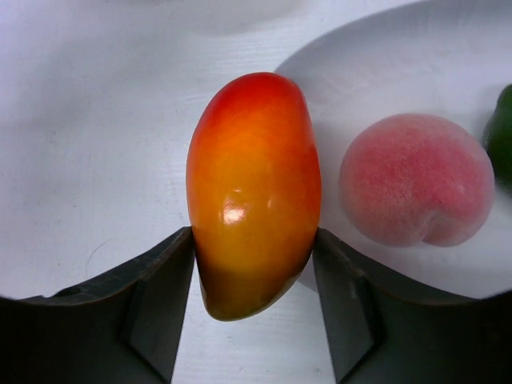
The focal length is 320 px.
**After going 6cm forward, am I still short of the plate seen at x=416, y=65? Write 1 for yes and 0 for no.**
1

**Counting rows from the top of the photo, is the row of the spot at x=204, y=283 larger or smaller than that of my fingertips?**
Larger.

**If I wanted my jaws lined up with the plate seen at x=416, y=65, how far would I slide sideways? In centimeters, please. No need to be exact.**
Right by 10cm.

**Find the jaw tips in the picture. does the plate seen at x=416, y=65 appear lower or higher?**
Higher.

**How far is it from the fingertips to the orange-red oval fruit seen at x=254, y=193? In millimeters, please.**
35mm.

